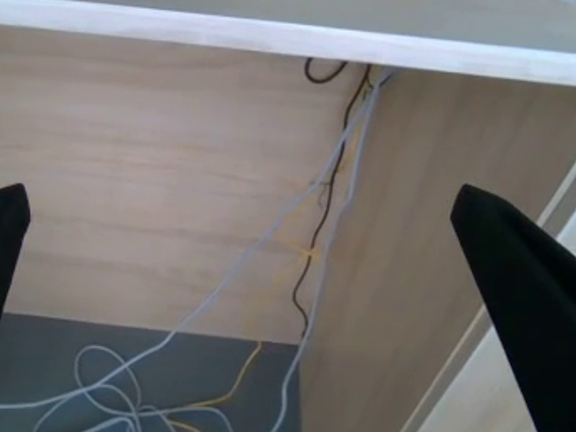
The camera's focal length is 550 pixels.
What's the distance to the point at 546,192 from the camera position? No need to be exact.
Around 43 cm.

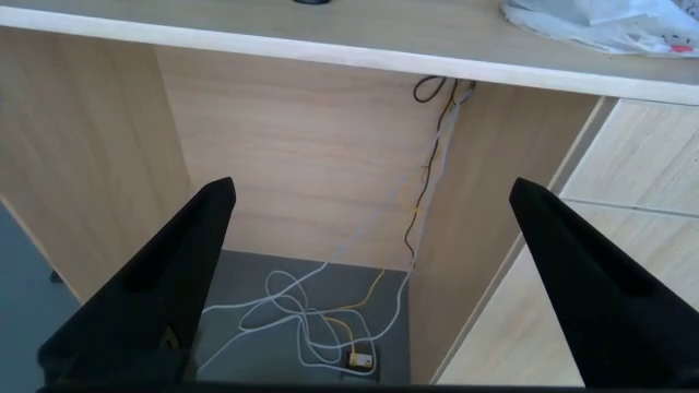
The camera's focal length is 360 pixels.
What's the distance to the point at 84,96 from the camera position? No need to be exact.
Around 65 cm.

